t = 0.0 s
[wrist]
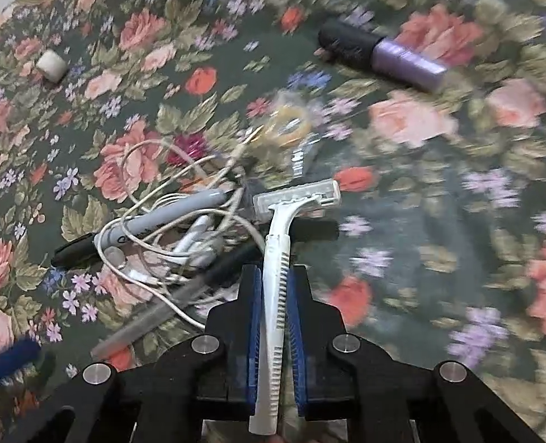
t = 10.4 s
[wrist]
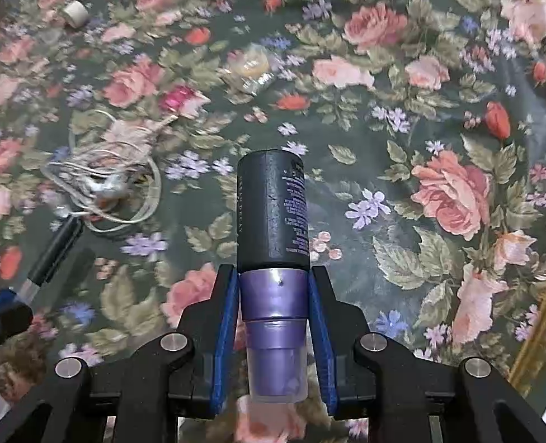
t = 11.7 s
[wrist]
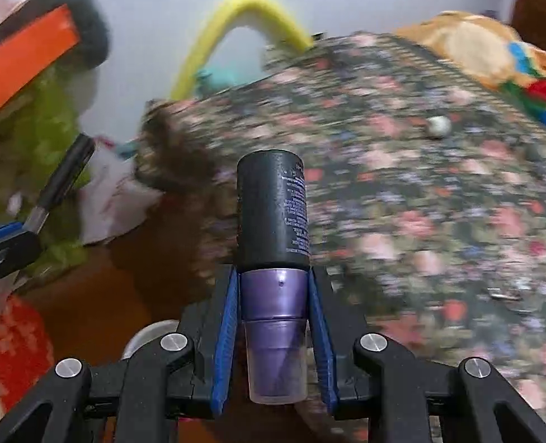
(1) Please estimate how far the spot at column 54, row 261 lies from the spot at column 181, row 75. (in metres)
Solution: Around 0.758 m.
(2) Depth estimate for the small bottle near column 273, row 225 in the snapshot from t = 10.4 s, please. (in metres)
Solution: Around 0.112 m.
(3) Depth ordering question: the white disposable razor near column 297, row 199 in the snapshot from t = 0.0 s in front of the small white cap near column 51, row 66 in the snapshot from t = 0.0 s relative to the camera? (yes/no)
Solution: Yes.
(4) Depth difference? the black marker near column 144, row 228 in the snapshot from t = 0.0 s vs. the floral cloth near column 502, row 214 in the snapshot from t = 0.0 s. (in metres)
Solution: Around 0.036 m.
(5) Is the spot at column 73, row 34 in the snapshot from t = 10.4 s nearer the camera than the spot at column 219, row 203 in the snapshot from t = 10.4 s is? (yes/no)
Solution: No.
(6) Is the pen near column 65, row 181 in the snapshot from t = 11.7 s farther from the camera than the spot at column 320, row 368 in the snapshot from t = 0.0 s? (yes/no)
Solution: Yes.
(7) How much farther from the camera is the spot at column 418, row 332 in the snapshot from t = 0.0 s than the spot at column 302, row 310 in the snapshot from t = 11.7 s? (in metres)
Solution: 0.024 m.
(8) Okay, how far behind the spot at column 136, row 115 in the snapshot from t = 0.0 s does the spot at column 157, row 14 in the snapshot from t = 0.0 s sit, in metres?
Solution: Around 0.044 m.
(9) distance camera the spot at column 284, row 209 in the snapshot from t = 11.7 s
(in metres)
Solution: Around 0.114 m.
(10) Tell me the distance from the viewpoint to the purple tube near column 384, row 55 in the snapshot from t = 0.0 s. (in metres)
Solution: Around 0.177 m.
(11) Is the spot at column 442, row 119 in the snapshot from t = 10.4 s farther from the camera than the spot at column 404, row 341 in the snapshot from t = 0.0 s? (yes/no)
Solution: Yes.
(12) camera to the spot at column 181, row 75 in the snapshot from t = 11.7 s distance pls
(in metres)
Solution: Around 1.115 m.
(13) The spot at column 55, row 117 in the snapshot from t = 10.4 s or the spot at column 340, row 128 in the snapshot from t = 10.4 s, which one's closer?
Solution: The spot at column 340, row 128 in the snapshot from t = 10.4 s.
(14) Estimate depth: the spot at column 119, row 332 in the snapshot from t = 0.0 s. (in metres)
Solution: Around 0.167 m.
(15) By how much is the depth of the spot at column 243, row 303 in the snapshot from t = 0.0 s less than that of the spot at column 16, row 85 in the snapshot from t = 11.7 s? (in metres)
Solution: 0.340 m.
